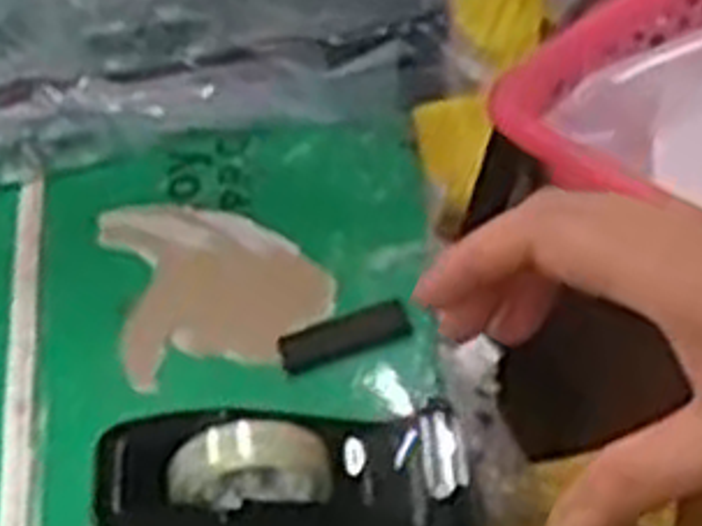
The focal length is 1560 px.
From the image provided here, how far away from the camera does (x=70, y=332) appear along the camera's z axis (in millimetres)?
581

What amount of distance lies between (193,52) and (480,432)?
0.615 feet

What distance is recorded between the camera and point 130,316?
587 millimetres

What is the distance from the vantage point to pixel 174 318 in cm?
58.5

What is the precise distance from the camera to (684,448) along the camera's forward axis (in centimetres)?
42.8

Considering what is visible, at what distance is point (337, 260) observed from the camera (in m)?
0.585

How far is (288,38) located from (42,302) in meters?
0.137

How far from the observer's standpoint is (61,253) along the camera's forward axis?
0.608 meters

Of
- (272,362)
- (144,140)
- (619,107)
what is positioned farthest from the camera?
(619,107)

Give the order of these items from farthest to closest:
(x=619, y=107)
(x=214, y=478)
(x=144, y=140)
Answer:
(x=619, y=107), (x=144, y=140), (x=214, y=478)

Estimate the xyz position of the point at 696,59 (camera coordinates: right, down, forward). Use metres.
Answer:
(0.195, -0.115, 0.871)

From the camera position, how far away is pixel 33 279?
601mm

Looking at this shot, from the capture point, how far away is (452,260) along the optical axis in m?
0.462

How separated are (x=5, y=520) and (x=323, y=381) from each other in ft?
0.380

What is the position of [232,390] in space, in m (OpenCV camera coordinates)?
(-0.041, 0.045, 0.557)

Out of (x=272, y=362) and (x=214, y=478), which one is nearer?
(x=214, y=478)

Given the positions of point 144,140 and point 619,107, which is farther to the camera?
point 619,107

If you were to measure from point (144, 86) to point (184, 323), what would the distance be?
3.85 inches

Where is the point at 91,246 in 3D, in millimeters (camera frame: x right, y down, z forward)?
(-100, -7, 608)

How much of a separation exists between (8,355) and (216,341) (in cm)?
7.6

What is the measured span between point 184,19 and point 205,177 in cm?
6.9

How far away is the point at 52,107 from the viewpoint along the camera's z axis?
0.616m
